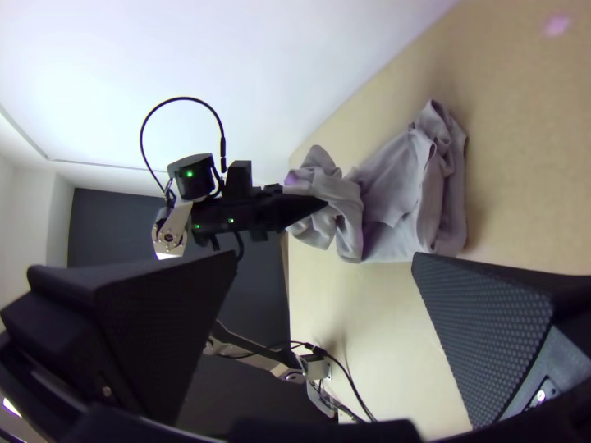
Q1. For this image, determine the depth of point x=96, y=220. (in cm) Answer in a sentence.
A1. Measured from the camera, point x=96, y=220 is 155.8cm away.

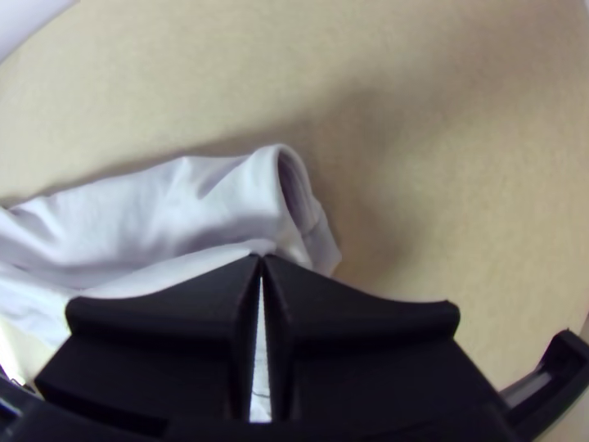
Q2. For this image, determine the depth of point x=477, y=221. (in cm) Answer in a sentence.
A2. Measured from the camera, point x=477, y=221 is 14.7cm away.

